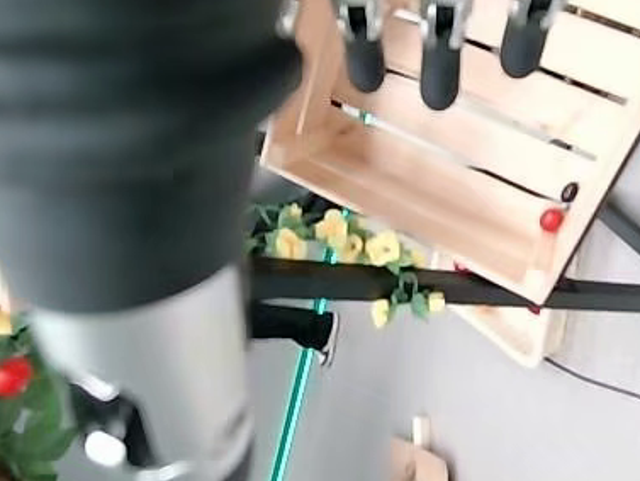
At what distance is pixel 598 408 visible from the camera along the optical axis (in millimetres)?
965

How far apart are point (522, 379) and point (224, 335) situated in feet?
3.914

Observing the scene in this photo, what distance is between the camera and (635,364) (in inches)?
35.51

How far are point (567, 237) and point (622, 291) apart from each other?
159mm

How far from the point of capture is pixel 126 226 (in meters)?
0.067

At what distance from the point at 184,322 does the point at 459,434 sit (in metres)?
1.386

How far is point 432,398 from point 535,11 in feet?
4.702

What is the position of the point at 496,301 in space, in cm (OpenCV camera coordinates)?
(19.7, 6.8, 59.1)

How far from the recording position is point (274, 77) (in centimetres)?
6.5

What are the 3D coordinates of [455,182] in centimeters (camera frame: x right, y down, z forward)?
(17.5, -7.6, 67.7)

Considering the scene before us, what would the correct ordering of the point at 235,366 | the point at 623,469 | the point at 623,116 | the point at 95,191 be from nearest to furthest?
the point at 95,191 → the point at 235,366 → the point at 623,116 → the point at 623,469

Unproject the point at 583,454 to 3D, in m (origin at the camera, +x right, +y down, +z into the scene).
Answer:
(0.488, 0.396, 0.987)

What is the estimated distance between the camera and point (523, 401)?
1140 mm

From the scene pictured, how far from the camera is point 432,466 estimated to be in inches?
54.04

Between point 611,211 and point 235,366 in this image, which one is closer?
point 235,366

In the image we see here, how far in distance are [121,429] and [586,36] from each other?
0.639 metres

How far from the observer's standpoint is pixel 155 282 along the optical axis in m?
0.074

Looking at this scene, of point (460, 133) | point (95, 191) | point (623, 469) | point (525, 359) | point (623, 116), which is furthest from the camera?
point (525, 359)

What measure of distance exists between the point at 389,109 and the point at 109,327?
646 millimetres

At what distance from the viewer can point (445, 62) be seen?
0.563 feet

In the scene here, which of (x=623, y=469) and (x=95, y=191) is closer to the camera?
(x=95, y=191)

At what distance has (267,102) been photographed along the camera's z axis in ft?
0.216
